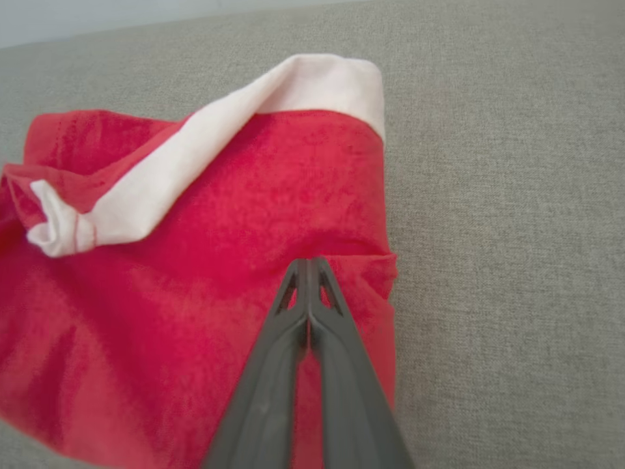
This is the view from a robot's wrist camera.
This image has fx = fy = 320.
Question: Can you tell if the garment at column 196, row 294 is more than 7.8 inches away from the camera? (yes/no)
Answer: no

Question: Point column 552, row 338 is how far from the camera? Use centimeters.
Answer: around 12.4 centimeters

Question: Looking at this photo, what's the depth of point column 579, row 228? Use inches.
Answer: around 5.5 inches

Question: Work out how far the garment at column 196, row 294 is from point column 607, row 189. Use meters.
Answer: around 0.193 meters

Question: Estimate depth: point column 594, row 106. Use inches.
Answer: around 6.7 inches

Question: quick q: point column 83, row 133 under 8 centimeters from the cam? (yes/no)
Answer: no

